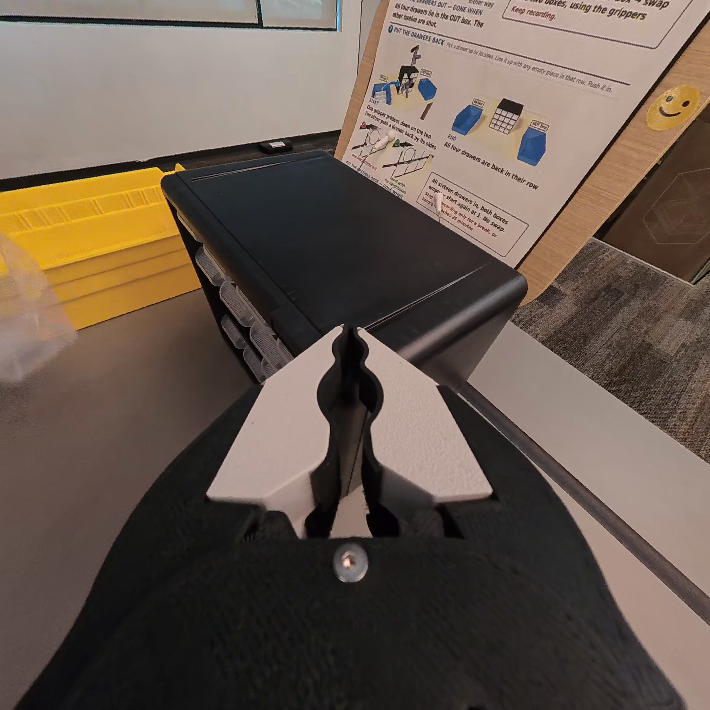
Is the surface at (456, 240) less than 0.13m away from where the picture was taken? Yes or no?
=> no
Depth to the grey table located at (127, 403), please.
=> 35cm
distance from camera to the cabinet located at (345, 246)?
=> 21cm
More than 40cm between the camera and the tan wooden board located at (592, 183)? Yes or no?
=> no
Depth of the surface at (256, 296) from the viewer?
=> 18cm
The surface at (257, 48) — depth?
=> 229cm
